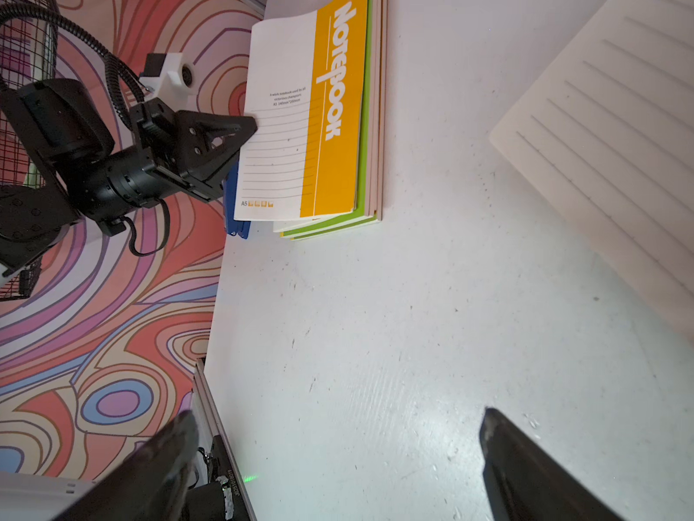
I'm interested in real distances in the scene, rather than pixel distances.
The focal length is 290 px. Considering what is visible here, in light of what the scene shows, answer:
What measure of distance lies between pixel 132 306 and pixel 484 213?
65.3cm

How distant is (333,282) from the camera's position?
11.83 inches

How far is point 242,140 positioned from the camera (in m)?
0.313

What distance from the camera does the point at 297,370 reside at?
33.6 centimetres

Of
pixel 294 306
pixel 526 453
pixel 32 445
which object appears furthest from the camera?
pixel 32 445

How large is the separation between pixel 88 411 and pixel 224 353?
31.4 cm

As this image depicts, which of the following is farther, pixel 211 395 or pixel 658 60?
pixel 211 395

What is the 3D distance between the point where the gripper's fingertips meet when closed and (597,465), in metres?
0.128

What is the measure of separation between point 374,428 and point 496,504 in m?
0.167

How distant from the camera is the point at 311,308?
327 millimetres

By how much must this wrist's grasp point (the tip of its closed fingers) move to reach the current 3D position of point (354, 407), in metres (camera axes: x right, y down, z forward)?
(0.007, 0.072, 0.165)

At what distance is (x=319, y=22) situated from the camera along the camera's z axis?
303 millimetres

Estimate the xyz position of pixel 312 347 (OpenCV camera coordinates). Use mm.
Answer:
(-39, 89, 320)

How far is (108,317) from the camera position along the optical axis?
55.4cm

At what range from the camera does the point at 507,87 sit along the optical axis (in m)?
0.185

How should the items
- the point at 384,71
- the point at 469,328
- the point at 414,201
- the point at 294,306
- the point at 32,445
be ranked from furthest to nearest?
the point at 32,445 → the point at 294,306 → the point at 384,71 → the point at 414,201 → the point at 469,328

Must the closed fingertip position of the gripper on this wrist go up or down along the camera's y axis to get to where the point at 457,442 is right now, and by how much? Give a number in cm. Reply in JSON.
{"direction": "down", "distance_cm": 5.6}

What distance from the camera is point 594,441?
0.137 m

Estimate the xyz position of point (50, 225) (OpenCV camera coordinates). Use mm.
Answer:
(-292, -32, 281)

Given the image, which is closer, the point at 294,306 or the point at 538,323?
the point at 538,323

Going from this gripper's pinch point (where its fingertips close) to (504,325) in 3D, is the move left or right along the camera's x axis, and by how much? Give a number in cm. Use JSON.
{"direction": "right", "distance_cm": 9.3}

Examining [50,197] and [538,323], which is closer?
[538,323]

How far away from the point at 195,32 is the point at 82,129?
1.157ft

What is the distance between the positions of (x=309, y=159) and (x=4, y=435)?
2.353ft

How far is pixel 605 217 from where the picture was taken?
0.125 m

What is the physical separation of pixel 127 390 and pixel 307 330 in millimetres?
530

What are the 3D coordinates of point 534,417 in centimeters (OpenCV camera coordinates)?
(9.9, 7.7, 15.6)
